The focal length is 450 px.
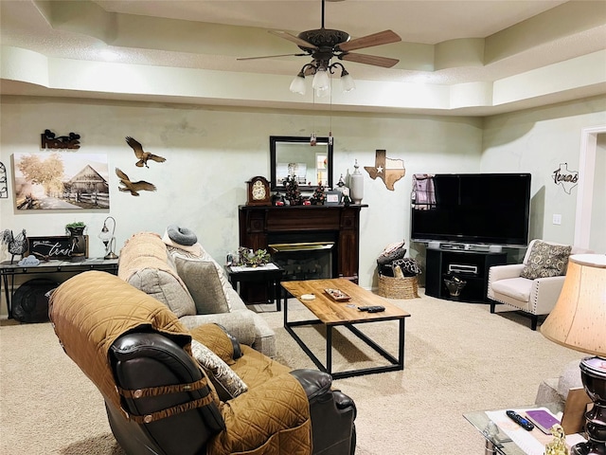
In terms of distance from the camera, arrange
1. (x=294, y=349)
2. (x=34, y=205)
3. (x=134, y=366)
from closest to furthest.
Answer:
(x=134, y=366) < (x=294, y=349) < (x=34, y=205)

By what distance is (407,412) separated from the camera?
9.50ft

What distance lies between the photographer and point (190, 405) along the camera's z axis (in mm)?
1498

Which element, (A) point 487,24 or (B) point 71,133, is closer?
(A) point 487,24

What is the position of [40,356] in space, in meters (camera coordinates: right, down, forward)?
(-2.20, 1.08, 3.80)

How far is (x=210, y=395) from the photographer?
61.8 inches

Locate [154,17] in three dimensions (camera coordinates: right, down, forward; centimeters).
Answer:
(-124, -175, 380)

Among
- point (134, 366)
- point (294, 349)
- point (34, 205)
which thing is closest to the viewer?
point (134, 366)

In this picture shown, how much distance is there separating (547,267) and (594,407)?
3.45 meters

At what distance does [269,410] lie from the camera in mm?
1759

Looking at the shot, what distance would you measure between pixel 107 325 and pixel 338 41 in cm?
230

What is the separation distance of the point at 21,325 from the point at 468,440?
4.29m

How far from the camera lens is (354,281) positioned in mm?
5766

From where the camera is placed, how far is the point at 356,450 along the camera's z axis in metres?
2.49

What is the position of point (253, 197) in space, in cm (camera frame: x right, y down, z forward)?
(-59, -35, 538)

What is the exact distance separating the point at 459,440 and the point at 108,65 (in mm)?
4457

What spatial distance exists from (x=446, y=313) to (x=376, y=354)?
160cm

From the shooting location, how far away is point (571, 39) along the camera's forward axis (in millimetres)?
3627

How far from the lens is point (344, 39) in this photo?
294 cm

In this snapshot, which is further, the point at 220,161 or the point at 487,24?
the point at 220,161

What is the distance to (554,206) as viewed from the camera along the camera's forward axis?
5.24 meters

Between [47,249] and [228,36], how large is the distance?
3.00m
